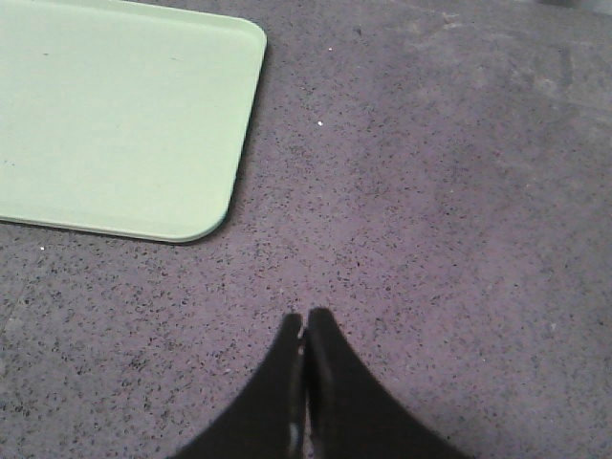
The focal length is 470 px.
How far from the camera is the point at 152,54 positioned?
43.9 centimetres

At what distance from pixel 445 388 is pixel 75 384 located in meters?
0.214

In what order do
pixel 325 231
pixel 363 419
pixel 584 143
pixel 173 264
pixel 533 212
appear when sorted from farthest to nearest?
pixel 584 143 → pixel 533 212 → pixel 325 231 → pixel 173 264 → pixel 363 419

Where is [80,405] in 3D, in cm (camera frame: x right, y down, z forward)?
(-12.6, 10.3, 26.1)

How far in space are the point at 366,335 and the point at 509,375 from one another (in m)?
0.089

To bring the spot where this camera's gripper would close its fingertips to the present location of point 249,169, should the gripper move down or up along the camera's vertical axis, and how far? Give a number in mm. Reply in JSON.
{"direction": "up", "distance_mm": 71}

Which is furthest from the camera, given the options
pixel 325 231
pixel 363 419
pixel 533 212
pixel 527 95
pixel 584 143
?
pixel 527 95

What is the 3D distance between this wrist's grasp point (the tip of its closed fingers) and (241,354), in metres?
0.179

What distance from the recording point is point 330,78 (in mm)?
445

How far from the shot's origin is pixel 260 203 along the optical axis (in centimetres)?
35.2

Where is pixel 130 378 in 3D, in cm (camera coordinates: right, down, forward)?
(-10.3, 9.1, 27.1)

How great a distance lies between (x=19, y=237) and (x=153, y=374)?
13.8 centimetres

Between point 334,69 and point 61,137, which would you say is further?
point 334,69

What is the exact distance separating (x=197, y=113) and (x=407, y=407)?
0.921 ft

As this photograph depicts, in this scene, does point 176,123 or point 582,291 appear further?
point 176,123

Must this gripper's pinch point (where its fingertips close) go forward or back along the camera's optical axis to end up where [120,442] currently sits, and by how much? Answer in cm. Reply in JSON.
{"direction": "forward", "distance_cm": 13.5}

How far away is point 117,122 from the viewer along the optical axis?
385mm

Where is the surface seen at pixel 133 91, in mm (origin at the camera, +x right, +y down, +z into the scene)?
(-152, -111, 408)

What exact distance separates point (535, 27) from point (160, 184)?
0.444m

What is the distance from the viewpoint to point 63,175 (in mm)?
349

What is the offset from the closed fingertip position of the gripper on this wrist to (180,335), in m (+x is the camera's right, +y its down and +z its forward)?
(-0.080, 0.039, 0.171)

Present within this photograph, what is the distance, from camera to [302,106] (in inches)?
16.51

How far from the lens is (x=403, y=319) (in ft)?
1.002

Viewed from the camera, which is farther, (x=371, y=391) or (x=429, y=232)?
(x=429, y=232)

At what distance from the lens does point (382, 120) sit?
1.364 feet

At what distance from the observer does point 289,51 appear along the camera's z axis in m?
0.465

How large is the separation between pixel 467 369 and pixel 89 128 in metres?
0.331
